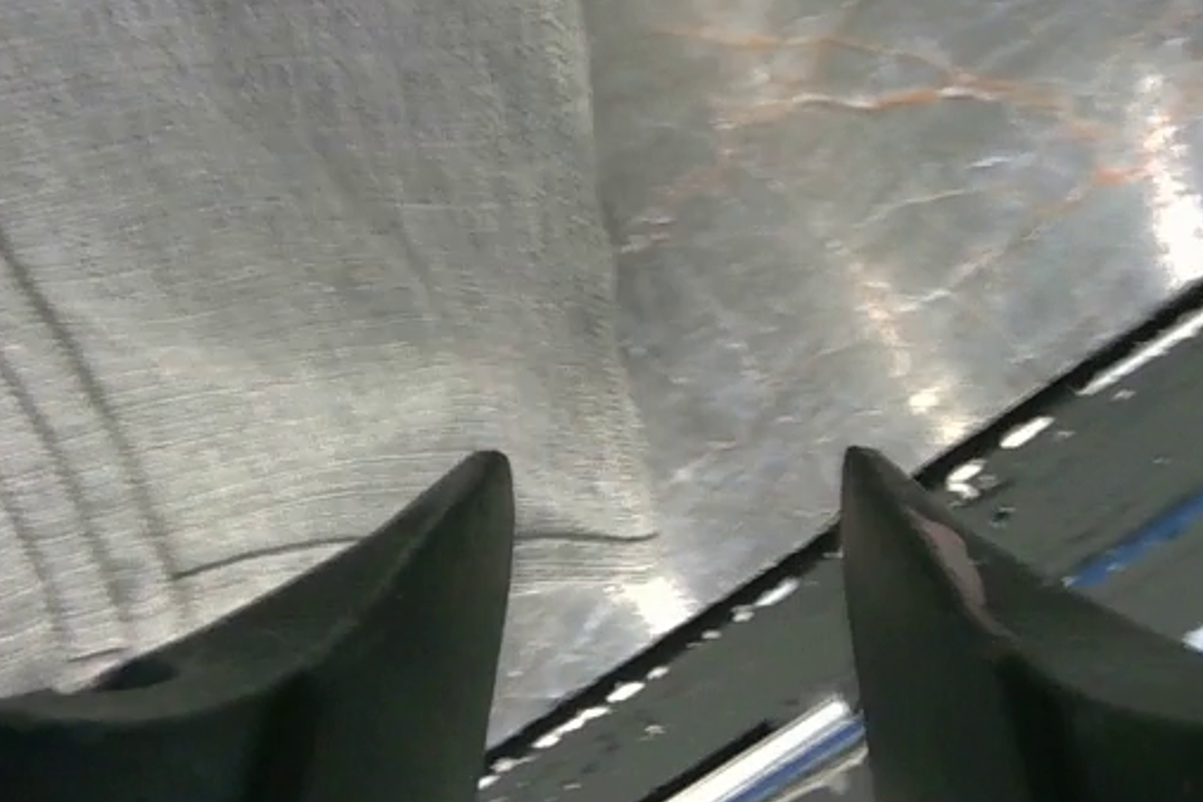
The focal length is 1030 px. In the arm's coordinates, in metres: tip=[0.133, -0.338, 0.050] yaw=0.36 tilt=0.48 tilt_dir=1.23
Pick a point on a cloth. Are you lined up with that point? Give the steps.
Cloth: pixel (141, 257)
Spot straight below the gripper: (598, 338)
Gap right in the picture ~ -0.069 m
Gap up in the picture ~ 0.027 m
Picture right, in the arm's axes = (cos(yaw), sin(yaw)) = (cos(0.36), sin(0.36)) = (0.936, 0.352)
Picture up, in the arm's axes = (-sin(yaw), cos(yaw)) = (-0.352, 0.936)
Move = gap right * picture right + gap up * picture up = -0.069 * (0.936, 0.352) + 0.027 * (-0.352, 0.936) = (-0.074, 0.001) m
Goal = tip + move = (0.133, -0.338) + (-0.074, 0.001) = (0.059, -0.337) m
Length of the move = sqrt((-0.074)**2 + 0.001**2) = 0.074 m
Lined up (within 0.02 m)? 0.074 >= 0.02, so no
